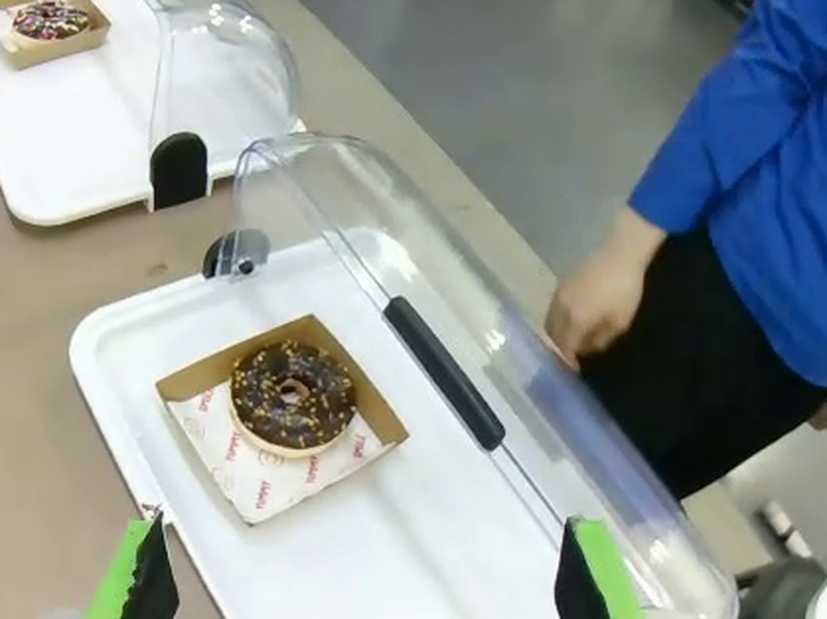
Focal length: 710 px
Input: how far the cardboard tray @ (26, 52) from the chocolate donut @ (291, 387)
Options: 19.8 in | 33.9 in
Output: 19.8 in
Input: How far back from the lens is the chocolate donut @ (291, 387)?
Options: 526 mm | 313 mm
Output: 526 mm
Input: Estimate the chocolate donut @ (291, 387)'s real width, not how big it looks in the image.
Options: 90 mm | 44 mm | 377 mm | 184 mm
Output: 90 mm
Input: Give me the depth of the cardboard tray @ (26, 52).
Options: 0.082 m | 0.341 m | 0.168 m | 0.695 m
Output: 0.695 m
